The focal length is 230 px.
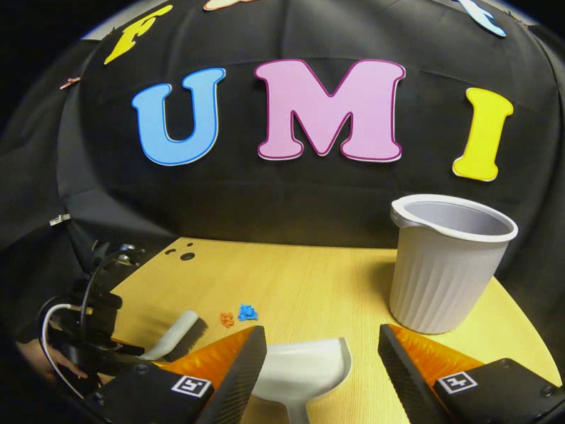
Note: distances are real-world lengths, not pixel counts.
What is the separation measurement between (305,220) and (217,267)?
28.5 cm

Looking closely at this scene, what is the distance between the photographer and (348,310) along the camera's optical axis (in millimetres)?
416

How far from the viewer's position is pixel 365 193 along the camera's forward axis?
0.53m

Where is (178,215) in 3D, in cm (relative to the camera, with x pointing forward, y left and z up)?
(69.2, 34.2, -0.8)

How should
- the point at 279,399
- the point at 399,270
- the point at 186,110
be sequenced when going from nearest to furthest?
1. the point at 279,399
2. the point at 399,270
3. the point at 186,110

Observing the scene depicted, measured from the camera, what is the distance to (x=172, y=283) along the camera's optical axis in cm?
53.3

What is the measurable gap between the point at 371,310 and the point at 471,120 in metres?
0.57

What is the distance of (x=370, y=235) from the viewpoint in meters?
0.59

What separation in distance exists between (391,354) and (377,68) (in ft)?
1.83

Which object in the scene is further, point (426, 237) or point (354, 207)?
point (354, 207)

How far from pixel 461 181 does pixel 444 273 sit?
34.6cm

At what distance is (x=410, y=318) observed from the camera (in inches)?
12.78

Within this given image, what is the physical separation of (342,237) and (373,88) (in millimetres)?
445

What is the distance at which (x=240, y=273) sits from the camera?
571 mm

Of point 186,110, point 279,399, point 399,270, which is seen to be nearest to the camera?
point 279,399

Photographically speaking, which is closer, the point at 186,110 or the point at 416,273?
the point at 416,273

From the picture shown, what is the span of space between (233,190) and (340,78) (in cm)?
41.5

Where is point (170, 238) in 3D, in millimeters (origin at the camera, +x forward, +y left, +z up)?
(740, 406, -95)

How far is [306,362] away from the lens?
0.956 ft

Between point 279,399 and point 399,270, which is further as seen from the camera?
point 399,270

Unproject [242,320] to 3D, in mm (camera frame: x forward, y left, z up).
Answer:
(402, 89, -242)

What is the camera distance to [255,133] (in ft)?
1.70

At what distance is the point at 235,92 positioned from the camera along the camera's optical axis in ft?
1.56
